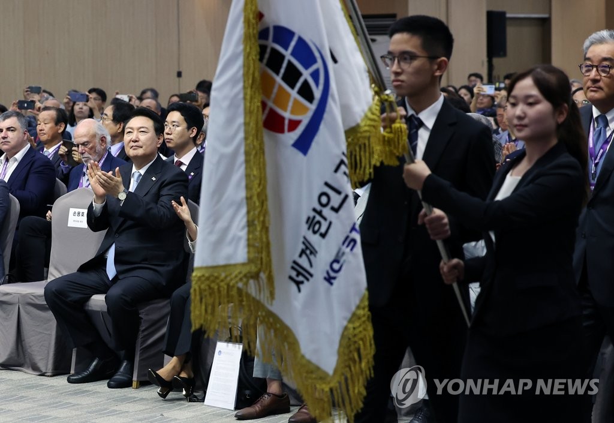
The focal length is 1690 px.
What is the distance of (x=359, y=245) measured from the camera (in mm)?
4828

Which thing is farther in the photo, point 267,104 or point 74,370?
point 74,370

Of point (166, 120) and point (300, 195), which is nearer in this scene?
point (300, 195)

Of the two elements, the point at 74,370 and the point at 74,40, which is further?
the point at 74,40

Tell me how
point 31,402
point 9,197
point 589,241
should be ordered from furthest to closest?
point 9,197 → point 31,402 → point 589,241

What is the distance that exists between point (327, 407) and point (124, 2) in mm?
23360

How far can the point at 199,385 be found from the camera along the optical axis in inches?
366

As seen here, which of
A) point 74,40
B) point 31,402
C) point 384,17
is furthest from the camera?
point 384,17

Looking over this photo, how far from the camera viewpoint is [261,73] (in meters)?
4.80

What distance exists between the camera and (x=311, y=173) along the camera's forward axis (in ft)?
15.6

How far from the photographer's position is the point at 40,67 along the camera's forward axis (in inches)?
1041

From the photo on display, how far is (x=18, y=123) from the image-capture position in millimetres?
13358

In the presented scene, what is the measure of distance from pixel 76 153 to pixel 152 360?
397 centimetres

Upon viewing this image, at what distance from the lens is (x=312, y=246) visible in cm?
476

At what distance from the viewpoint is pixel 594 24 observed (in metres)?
33.7

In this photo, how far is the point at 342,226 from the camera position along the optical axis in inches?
188

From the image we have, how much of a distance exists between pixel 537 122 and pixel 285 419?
3.99 meters

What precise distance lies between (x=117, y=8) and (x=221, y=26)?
313 centimetres

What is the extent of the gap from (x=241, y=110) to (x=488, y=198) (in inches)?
31.4

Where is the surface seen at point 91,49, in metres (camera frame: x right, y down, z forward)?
(-3.47, -2.61, 27.28)

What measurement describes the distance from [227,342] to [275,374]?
1.48 ft

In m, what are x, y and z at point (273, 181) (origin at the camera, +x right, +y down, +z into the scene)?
(-0.10, -0.09, 4.86)

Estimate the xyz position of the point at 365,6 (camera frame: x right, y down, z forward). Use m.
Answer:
(1.19, -4.15, 34.35)
